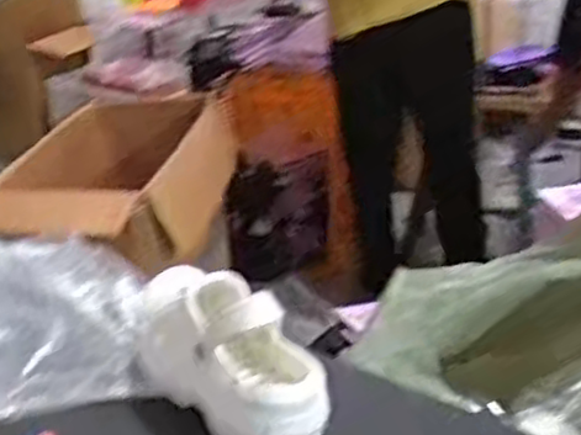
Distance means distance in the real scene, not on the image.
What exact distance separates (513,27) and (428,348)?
1738 millimetres

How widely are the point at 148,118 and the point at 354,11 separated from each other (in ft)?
1.978

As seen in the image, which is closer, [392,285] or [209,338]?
[209,338]

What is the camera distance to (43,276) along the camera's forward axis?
988 mm

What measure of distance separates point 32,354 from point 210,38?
1783 mm

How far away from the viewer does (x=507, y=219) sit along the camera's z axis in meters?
2.630

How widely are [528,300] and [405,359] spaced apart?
200mm

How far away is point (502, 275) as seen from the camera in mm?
1049

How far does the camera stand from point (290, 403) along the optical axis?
2.338 ft

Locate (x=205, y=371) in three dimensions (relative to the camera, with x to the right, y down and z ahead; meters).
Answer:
(-0.075, 0.133, 0.728)

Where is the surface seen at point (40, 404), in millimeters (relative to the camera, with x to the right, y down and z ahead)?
(-238, 178, 782)

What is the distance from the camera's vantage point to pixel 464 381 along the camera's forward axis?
1090mm

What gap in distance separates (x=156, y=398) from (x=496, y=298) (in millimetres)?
460

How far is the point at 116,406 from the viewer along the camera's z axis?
2.554 ft

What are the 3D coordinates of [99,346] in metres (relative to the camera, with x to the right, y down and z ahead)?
(-0.201, 0.135, 0.871)

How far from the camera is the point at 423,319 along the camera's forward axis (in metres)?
0.941

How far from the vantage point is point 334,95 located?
2472 mm

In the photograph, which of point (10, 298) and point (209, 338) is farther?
point (10, 298)

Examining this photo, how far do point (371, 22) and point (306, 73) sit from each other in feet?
0.801

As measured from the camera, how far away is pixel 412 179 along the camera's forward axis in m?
2.545
